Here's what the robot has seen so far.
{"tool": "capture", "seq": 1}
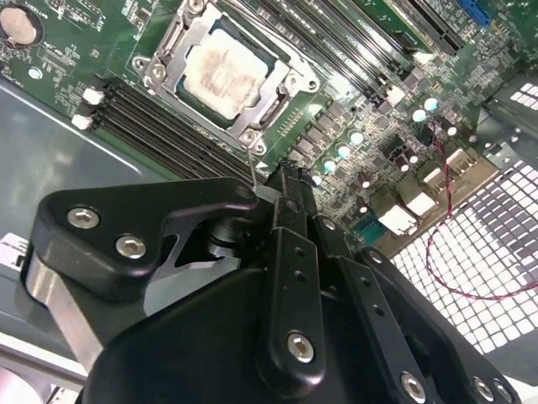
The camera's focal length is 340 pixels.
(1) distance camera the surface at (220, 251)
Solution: About 10.8 cm.
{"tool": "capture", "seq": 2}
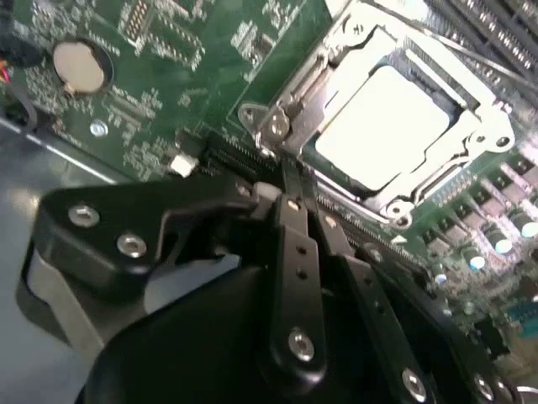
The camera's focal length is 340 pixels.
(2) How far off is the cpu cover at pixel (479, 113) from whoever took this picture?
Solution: About 13.3 cm.
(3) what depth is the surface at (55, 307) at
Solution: About 7.0 cm.
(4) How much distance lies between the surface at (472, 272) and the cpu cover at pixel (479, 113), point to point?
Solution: About 9.7 cm.
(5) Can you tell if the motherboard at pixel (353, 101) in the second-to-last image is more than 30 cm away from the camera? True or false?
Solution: False.
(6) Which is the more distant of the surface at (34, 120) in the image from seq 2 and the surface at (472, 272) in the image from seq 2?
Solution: The surface at (472, 272) in the image from seq 2.
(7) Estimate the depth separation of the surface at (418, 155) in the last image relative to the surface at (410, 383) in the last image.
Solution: About 7.7 cm.
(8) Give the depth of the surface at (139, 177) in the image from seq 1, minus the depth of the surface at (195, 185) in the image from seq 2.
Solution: 13.7 cm.
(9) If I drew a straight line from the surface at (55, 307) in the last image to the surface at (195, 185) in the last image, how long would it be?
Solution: About 4.7 cm.
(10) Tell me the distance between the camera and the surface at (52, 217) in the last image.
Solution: About 6.6 cm.
